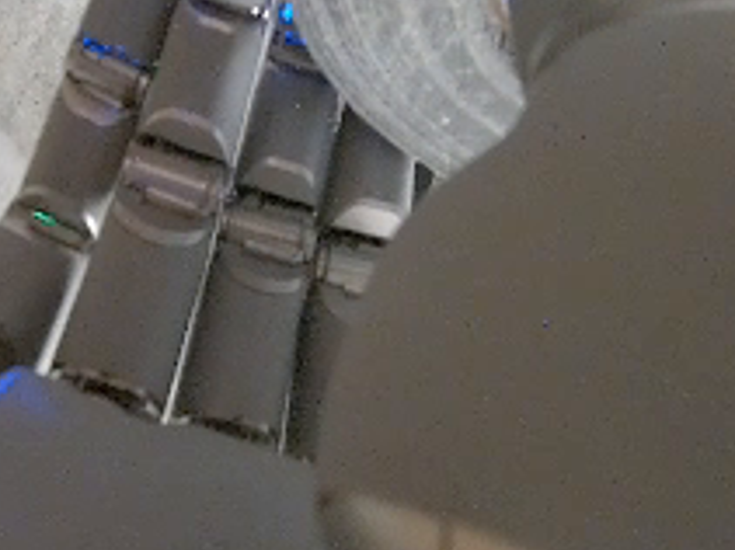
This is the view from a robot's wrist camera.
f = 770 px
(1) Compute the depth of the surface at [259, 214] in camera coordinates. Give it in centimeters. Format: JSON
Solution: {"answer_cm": 12.9}
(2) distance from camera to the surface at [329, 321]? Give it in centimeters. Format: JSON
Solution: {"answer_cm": 13.0}
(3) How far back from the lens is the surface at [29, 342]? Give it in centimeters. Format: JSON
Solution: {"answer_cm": 10.5}
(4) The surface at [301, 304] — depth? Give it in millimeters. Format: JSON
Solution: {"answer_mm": 130}
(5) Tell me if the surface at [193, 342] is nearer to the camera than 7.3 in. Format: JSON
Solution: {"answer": true}
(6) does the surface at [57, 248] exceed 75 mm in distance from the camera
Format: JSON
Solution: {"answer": true}
